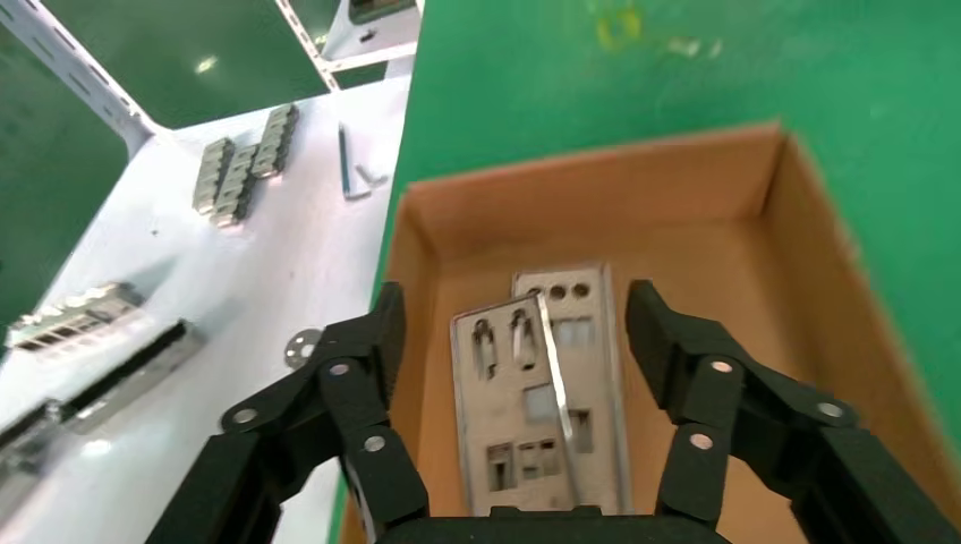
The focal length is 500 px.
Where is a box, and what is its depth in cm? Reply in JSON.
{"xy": [636, 193], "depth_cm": 23.5}
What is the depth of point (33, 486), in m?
0.418
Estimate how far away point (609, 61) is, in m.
0.340
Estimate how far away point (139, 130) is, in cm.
69.9
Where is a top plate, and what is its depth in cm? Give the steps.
Position in the image: (516, 397)
Opposite edges: (456, 413), (565, 400)
Size in pixels = √((565 − 456)² + (413 − 400)²) = 110 px
Physical size ≈ 4.9 cm
Distance = focal length × physical size / size in pixels = 500 × 4.9 / 110 = 22.3 cm
